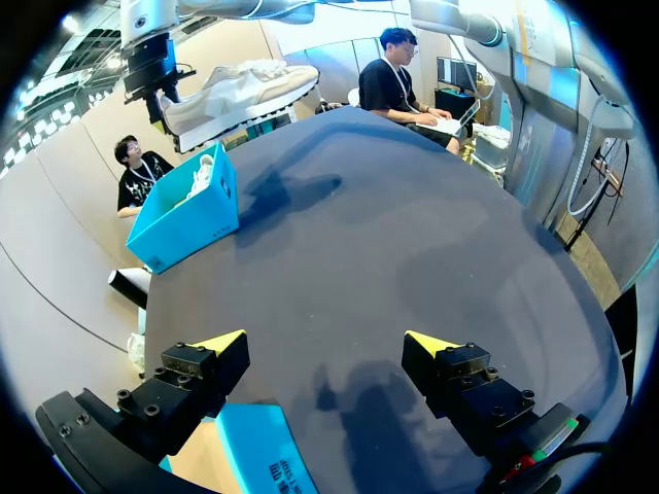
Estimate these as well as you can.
Tell me if point 267,359 is beyond 20 cm from the camera. (yes/no) Answer: yes
Depth estimate for the lifted shoe located at 243,94, please. Measure in cm. Answer: 25.9 cm
Quick one: depth of point 231,271? Measure in cm. Answer: 43.2 cm
Given 20 cm, is point 236,371 nearer the camera than that? (yes/no) Answer: yes
As seen in the photo, which lies farther from the camera: point 328,231 or point 292,90? Answer: point 328,231
distance from camera to point 237,171? Measure in cm. Answer: 73.0 cm
